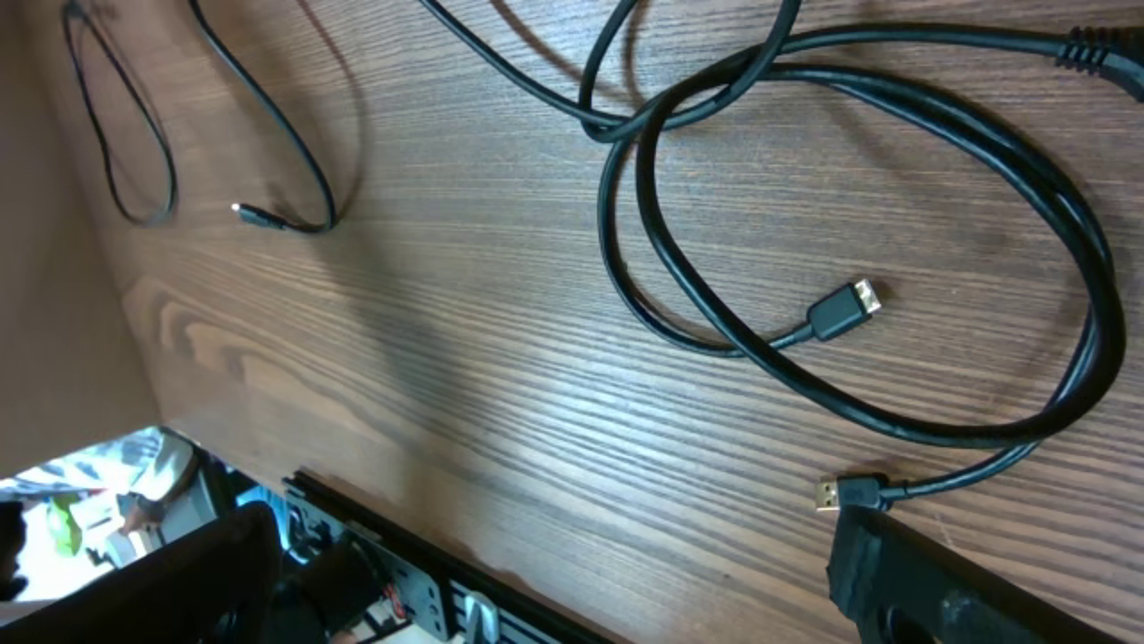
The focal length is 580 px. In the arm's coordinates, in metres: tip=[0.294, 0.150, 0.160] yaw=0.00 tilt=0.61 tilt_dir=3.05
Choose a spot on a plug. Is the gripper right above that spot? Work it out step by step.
Plug: at (1101, 52)
Spot straight below the gripper: (819, 278)
Error right in the image ≈ 0.063 m
Error up in the image ≈ 0.078 m
Image right, in the arm's axes = (cos(yaw), sin(yaw)) = (cos(0.00), sin(0.00)) = (1.000, 0.000)
Image up, in the arm's axes = (-sin(yaw), cos(yaw)) = (0.000, 1.000)
Move = error right * image right + error up * image up = 0.063 * (1.000, 0.000) + 0.078 * (0.000, 1.000) = (0.063, 0.078) m
Goal = tip + move = (0.294, 0.150) + (0.063, 0.078) = (0.357, 0.228) m
Distance to move = sqrt(0.063^2 + 0.078^2) = 0.100 m
Lined up (within 0.02 m)? 0.100 >= 0.02, so no
